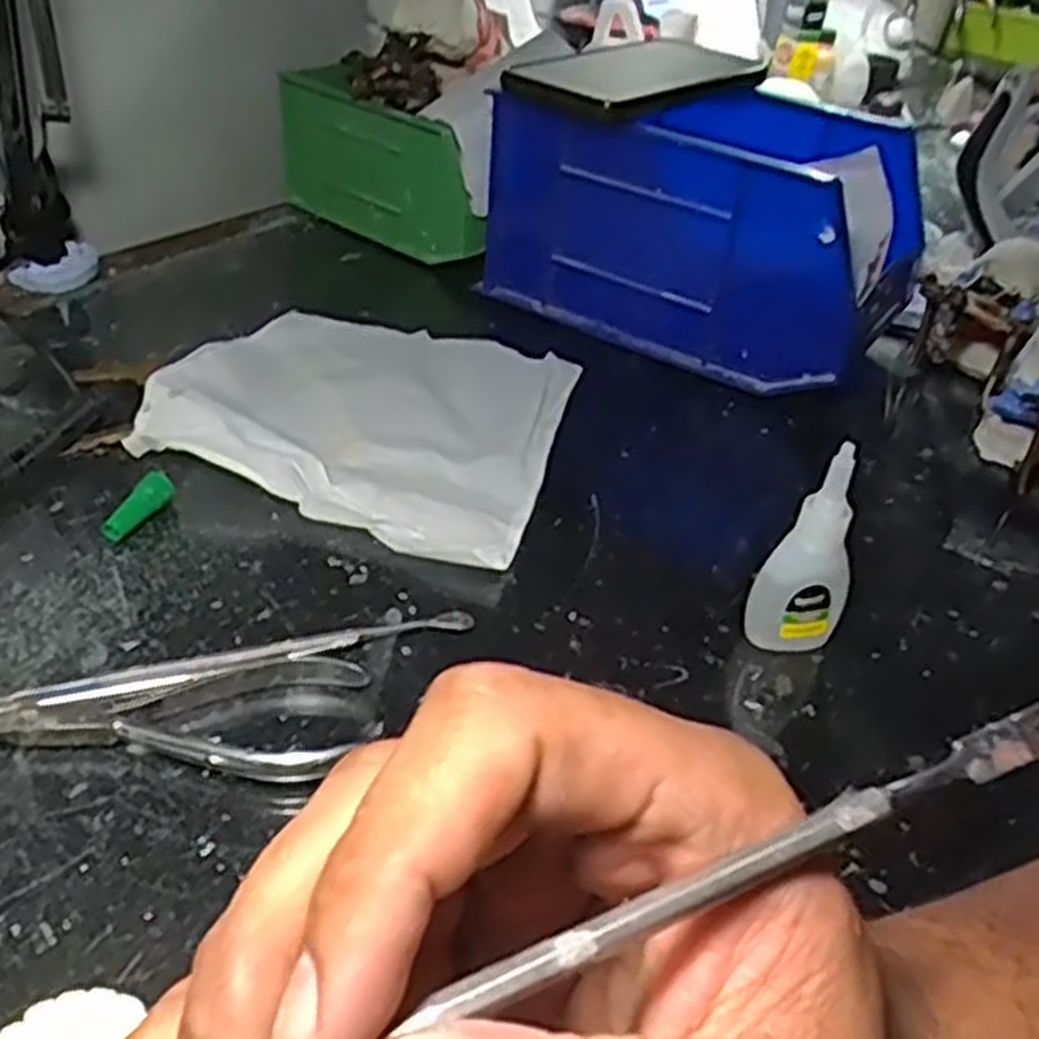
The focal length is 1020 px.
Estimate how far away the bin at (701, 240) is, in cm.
57.4
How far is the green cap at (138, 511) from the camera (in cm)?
41.2
